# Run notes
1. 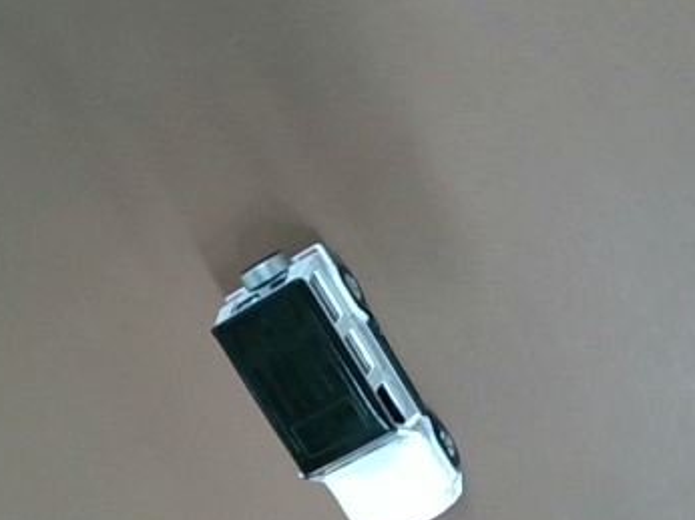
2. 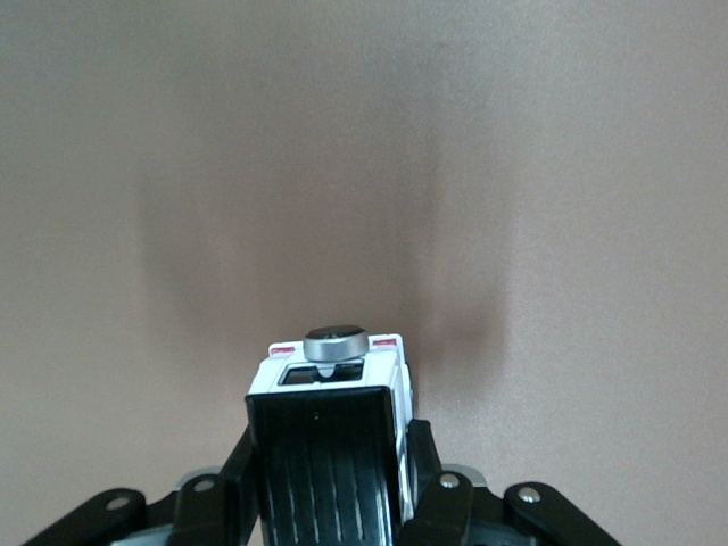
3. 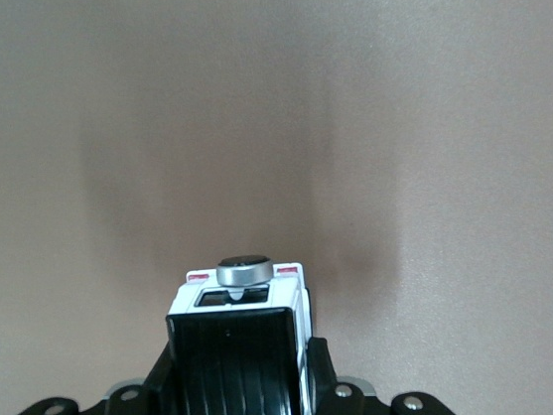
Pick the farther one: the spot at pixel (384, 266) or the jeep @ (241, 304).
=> spot at pixel (384, 266)
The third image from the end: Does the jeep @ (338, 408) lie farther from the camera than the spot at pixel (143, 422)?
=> No
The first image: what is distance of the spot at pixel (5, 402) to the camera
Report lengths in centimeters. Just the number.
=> 37.0
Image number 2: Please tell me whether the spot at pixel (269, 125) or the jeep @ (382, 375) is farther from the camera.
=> spot at pixel (269, 125)
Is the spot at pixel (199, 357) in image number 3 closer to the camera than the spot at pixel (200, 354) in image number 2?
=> Yes
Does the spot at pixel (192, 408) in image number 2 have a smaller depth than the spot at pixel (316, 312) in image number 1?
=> Yes
